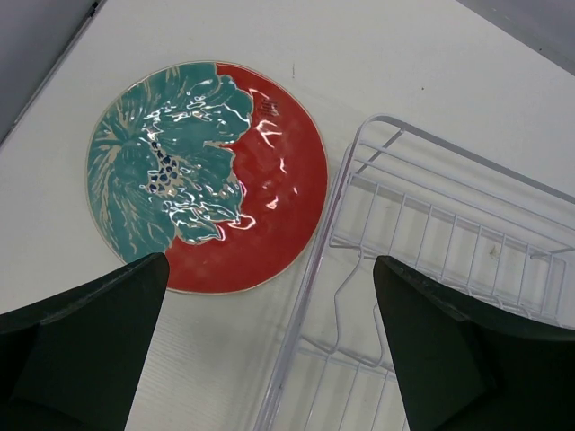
Question: Of the two, point (x=112, y=303) and point (x=75, y=193), which one is farther back?
Answer: point (x=75, y=193)

Question: What's the depth of the red plate at (x=208, y=176) in this frame? No need to be exact.
Answer: 0.33m

Question: What's farther from the viewpoint: point (x=65, y=241) or point (x=367, y=61)?
Answer: point (x=367, y=61)

Question: Point (x=90, y=155) is how far from the camera? No need to be exact.
Answer: 0.30m

Question: What's the depth to point (x=175, y=233)? No need to be exact.
Answer: 0.31m

Question: Give the depth of point (x=402, y=417) relative to the camera. No need to be exact.
Answer: 0.34m

Question: Between the red plate at (x=208, y=176) and point (x=112, y=303), how far is it? No need to be exact.
Answer: 0.23m

